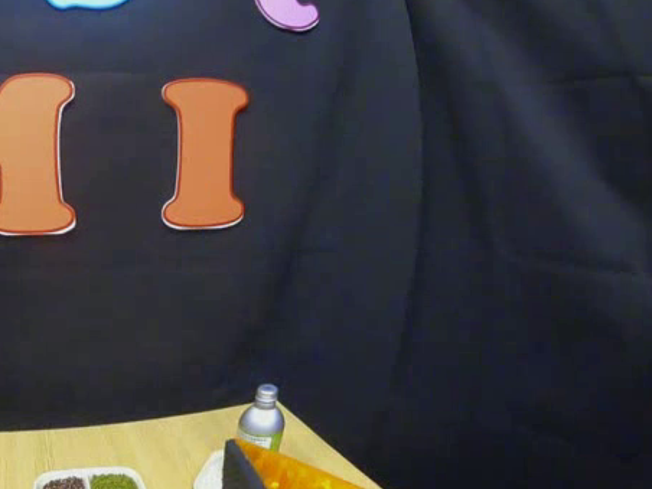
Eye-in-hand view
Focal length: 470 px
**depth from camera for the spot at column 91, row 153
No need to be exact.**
Approximately 0.70 m.

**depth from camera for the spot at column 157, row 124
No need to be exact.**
Approximately 0.75 m.

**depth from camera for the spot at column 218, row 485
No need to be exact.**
Approximately 0.57 m.

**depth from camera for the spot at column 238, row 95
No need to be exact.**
Approximately 0.83 m.

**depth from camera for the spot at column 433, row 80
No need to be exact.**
Approximately 0.96 m.

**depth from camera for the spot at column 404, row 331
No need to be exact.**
Approximately 1.05 m.

